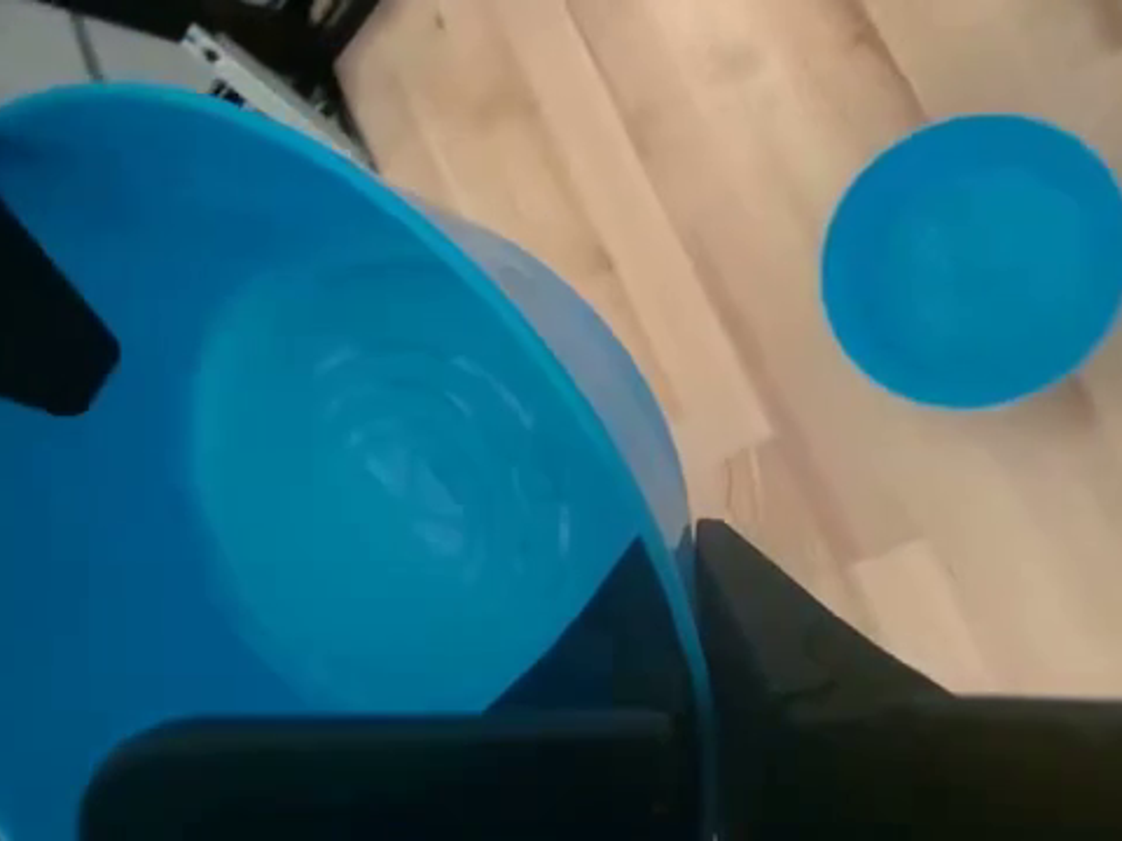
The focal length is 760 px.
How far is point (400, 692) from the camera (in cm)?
14.3
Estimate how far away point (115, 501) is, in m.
0.14
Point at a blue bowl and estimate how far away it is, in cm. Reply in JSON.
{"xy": [978, 241], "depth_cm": 34.4}
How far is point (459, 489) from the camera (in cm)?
13.8
